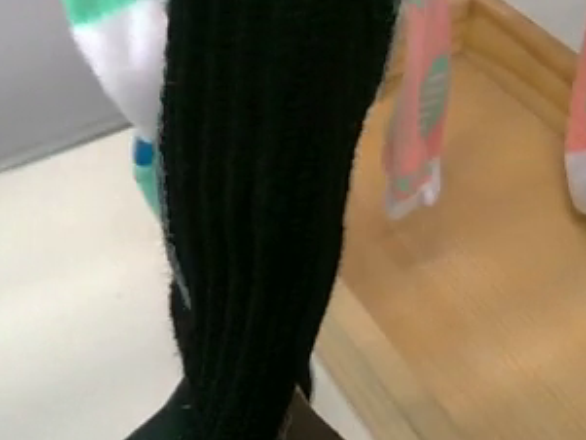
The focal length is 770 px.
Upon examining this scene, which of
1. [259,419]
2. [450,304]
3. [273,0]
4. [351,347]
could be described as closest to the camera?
[273,0]

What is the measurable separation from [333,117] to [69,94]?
21.34 inches

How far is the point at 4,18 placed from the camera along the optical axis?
0.512 metres

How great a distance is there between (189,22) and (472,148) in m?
0.453

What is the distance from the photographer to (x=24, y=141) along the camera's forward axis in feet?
1.876

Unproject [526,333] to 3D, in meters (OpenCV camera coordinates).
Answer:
(0.121, 0.059, 0.397)

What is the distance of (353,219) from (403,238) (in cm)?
3.3

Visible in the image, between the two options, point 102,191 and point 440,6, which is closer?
point 440,6

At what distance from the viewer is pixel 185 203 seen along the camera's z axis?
7.0 cm

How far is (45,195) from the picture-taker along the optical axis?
1.584 ft

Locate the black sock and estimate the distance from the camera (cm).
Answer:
(261, 176), 6.7 cm

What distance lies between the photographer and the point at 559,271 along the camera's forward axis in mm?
425

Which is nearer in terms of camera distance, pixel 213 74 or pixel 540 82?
pixel 213 74

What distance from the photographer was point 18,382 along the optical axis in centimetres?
38.6

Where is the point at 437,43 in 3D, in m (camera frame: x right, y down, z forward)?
(0.069, -0.085, 0.375)

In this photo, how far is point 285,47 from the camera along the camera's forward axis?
0.060m

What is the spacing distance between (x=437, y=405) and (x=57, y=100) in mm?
385

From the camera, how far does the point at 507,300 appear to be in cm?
41.2
